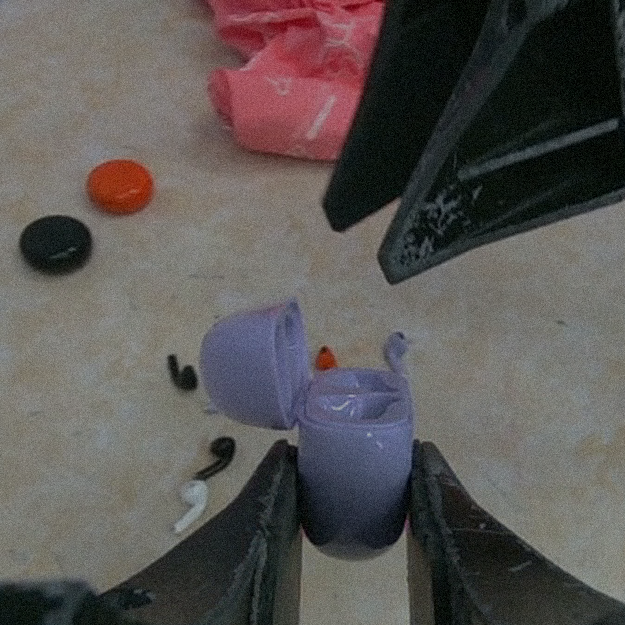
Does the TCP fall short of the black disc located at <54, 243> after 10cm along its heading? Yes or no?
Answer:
yes
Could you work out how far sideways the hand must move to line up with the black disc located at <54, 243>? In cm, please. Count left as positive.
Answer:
21.1
